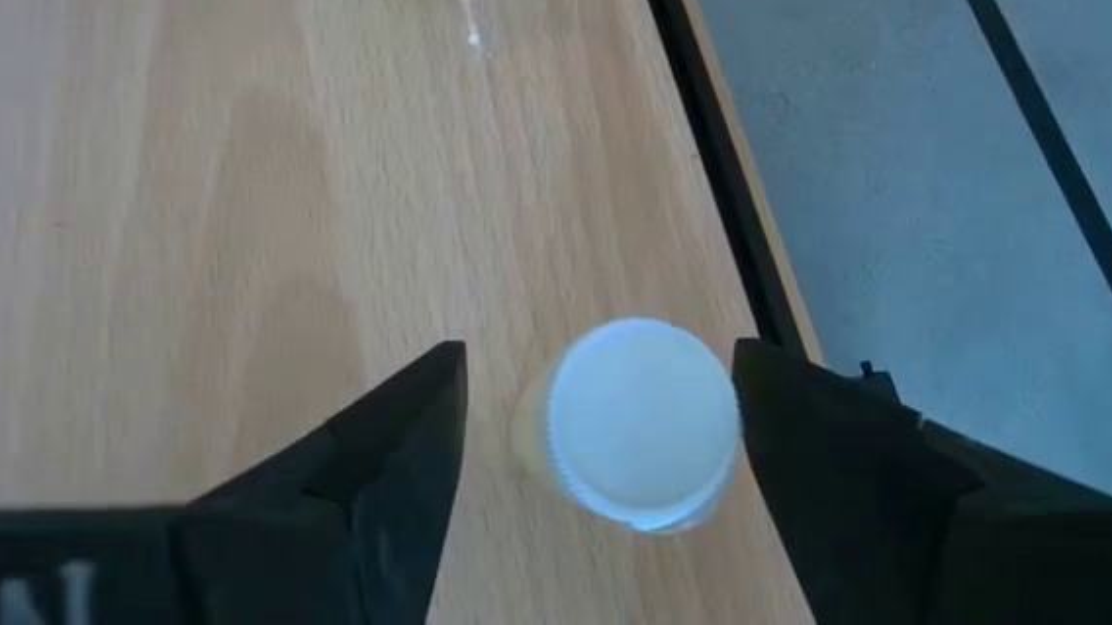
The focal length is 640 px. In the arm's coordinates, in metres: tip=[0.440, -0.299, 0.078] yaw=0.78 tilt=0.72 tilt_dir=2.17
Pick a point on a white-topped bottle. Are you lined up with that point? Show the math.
White-topped bottle: pixel (639, 422)
Going straight down, the gripper lands at: (606, 372)
Gap right in the picture ~ -0.002 m
Gap up in the picture ~ -0.011 m
Picture right, in the arm's axes = (cos(yaw), sin(yaw)) = (cos(0.78), sin(0.78)) = (0.711, 0.703)
Picture up, in the arm's axes = (-sin(yaw), cos(yaw)) = (-0.703, 0.711)
Move = gap right * picture right + gap up * picture up = -0.002 * (0.711, 0.703) + (-0.011) * (-0.703, 0.711) = (0.006, -0.009) m
Target = tip + move = (0.440, -0.299) + (0.006, -0.009) = (0.446, -0.308) m
Length of the move = sqrt(0.006**2 + (-0.009)**2) = 0.011 m
Lined up (within 0.02 m)? 0.011 < 0.02, so yes
